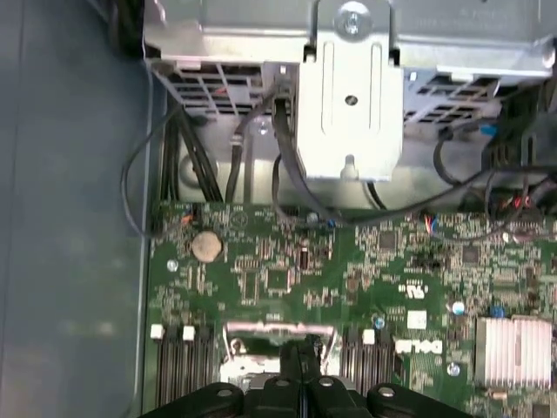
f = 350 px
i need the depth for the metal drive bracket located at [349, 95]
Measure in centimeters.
15.8 centimeters.
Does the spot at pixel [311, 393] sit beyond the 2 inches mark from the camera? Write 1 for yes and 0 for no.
1
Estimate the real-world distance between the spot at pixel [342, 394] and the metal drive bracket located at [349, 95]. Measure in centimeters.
12.2 centimeters.
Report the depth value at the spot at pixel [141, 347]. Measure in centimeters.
23.3 centimeters.
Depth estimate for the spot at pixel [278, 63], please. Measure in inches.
6.4 inches.
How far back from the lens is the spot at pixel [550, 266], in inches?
9.4 inches.
